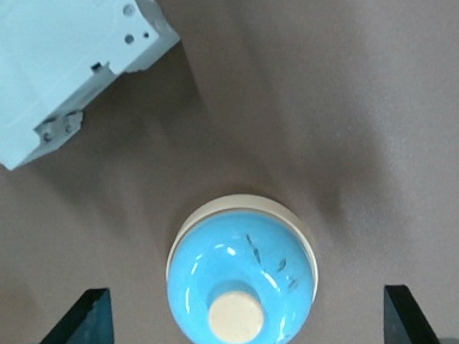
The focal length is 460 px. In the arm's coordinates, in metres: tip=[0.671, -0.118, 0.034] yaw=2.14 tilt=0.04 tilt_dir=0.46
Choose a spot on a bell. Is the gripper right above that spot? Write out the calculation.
Bell: at (242, 282)
Where the gripper would land: (247, 294)
Error right in the image ≈ -0.002 m
Error up in the image ≈ 0.004 m
Image right, in the arm's axes = (cos(yaw), sin(yaw)) = (cos(2.14), sin(2.14)) = (-0.539, 0.842)
Image up, in the arm's axes = (-sin(yaw), cos(yaw)) = (-0.842, -0.539)
Move = error right · image right + error up · image up = -0.002 · (-0.539, 0.842) + 0.004 · (-0.842, -0.539) = (-0.002, -0.004) m
New position = tip + move = (0.671, -0.118) + (-0.002, -0.004) = (0.669, -0.122) m
Length of the move = √((-0.002)² + (-0.004)²) = 0.004 m
Lined up (within 0.02 m)? 0.004 < 0.02, so yes
